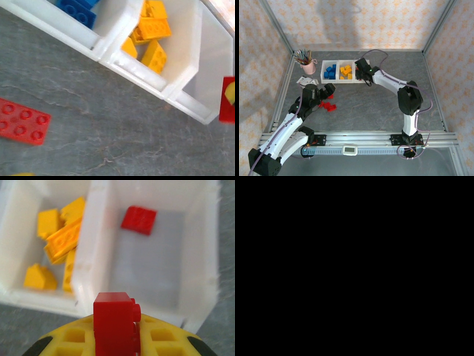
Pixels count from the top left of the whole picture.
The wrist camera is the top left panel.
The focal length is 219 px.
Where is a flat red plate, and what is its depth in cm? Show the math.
Pixel: (9, 120)
Opposite edges: (3, 137), (15, 103)
Size in pixels = √((15 - 3)² + (137 - 103)²) = 36 px
Actual size ≈ 3.2 cm
Distance from the camera = focal length · actual size / size in pixels = 219 · 3.2 / 36 = 19.5 cm
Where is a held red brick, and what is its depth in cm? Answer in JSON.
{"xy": [230, 114], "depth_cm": 27.6}
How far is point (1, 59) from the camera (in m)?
0.221
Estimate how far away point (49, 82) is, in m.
0.251
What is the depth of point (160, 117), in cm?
36.6
